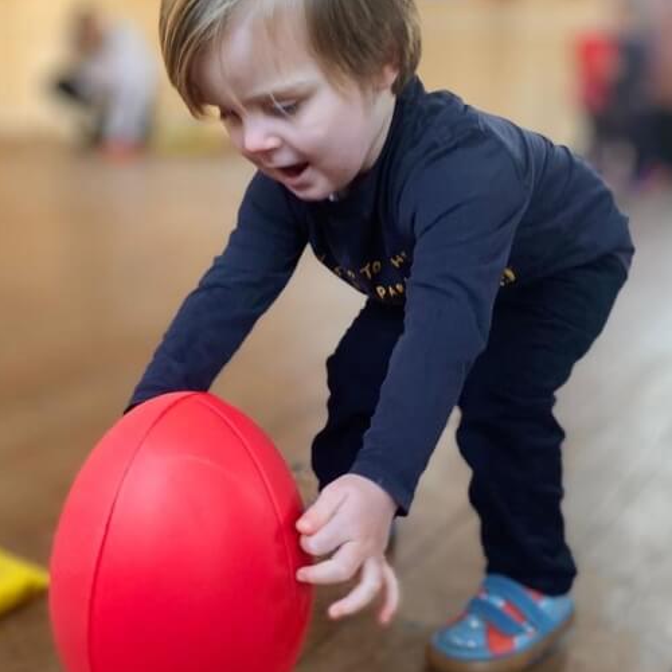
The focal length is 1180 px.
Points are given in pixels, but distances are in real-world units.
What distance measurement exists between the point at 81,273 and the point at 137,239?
1.90ft

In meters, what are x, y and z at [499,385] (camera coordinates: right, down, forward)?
(0.16, 0.05, 1.17)

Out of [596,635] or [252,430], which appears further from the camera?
[596,635]

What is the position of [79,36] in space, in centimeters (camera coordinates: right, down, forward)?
(-153, -179, 706)

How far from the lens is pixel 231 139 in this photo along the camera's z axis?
3.04 feet

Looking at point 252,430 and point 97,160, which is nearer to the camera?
point 252,430

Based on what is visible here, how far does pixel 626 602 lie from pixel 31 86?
25.5 feet

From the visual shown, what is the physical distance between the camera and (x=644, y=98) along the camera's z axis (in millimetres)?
5603

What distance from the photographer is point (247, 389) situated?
2157 mm

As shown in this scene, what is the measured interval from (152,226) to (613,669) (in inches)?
122

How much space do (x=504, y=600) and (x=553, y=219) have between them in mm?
427

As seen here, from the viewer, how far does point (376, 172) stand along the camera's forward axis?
3.16 ft

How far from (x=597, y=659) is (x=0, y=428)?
111 centimetres

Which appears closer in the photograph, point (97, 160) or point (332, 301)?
point (332, 301)

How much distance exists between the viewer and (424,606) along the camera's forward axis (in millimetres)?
1381

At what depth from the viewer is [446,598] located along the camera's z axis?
1403mm

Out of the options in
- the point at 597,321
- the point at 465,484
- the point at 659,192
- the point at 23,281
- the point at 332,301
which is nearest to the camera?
the point at 597,321

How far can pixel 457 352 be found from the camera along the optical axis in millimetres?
890

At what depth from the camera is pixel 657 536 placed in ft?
5.25

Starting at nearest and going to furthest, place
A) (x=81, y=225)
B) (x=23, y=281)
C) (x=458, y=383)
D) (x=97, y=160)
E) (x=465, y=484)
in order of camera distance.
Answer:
(x=458, y=383) → (x=465, y=484) → (x=23, y=281) → (x=81, y=225) → (x=97, y=160)

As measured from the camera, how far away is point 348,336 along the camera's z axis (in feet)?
3.83

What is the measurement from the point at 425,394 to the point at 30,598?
27.3 inches

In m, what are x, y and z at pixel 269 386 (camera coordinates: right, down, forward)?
(-0.12, 0.09, 2.17)
